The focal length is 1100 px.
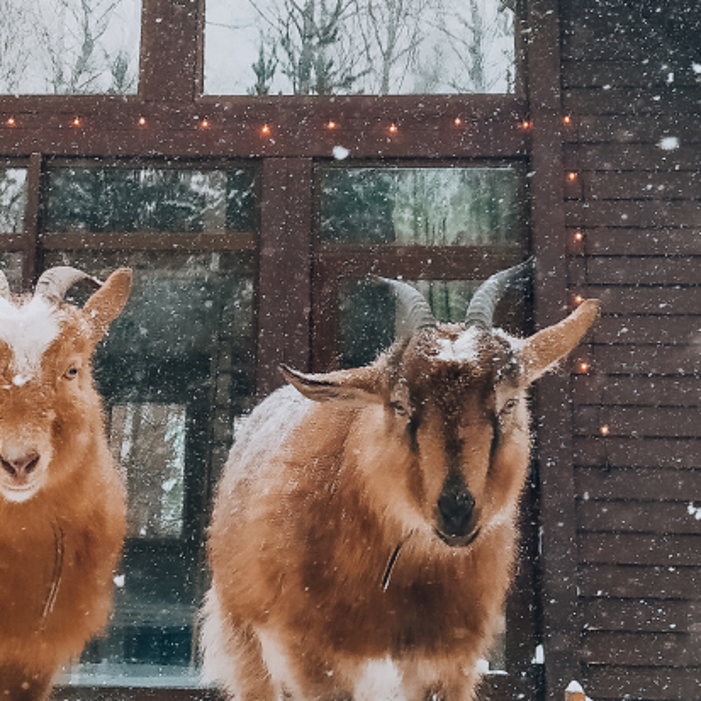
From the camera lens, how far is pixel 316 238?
6573 millimetres

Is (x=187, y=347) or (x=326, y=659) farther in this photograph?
(x=187, y=347)

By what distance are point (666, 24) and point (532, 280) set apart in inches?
67.9

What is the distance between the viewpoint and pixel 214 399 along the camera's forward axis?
33.8 ft

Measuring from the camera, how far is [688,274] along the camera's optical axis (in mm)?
6550

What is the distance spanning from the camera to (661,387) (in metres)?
6.42

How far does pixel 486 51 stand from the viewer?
685cm

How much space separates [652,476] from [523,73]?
2.50 metres

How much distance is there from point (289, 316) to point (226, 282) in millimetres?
2998

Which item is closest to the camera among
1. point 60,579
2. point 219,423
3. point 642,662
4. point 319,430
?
point 60,579

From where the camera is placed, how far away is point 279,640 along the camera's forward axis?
7.57 ft

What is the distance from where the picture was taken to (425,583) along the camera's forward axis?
220 cm

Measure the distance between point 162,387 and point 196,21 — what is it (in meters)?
4.58

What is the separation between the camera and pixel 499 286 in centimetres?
226

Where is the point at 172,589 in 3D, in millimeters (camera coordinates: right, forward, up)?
(-1597, 9764, -2144)

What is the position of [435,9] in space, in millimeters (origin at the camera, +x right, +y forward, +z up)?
(524, 6887, 2126)

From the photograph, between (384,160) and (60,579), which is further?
(384,160)

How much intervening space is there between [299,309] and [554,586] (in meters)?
2.09

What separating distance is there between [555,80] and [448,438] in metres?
5.14

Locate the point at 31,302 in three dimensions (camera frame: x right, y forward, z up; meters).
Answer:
(-0.60, 2.01, 0.09)

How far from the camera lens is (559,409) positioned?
6.32 metres

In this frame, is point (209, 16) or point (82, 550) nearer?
point (82, 550)

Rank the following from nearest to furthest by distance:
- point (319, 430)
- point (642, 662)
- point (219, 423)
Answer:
point (319, 430), point (642, 662), point (219, 423)
